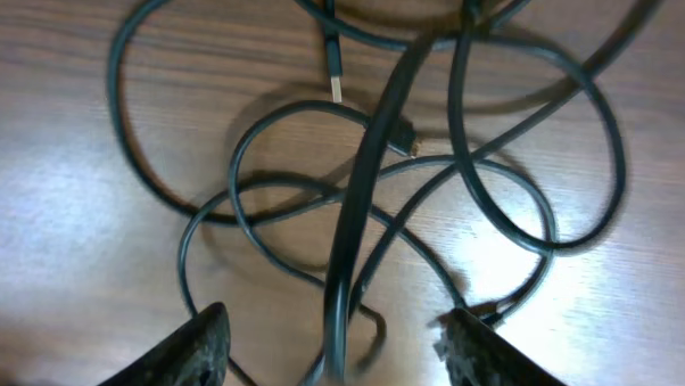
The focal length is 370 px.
> How far is the spot at (604, 348) from me, looking through this camera (meters)? Leave out the unit.
0.261
> How far would I have to move to get from the spot at (604, 120) to the spot at (604, 348) in a straight line (meters)? Leave out the unit.
0.171
> How far does the spot at (604, 120) lie from the point of view of this shot (meters)? Leave out the unit.
0.194
> Which lies at the greater depth: the spot at (49, 346) or the spot at (478, 165)?
spot at (49, 346)
> I'd like the distance from the camera to the spot at (141, 52). Measure in meters. Leave out the unit.
0.205
> What's the depth to the spot at (537, 185) (meters)? Leave out the unit.
0.214
> What's the camera depth reading for the spot at (239, 14) (meters)? Leave out the unit.
0.191
> how far between the spot at (239, 14) and the spot at (537, 185)
Measure in meters. Leave out the unit.
0.190
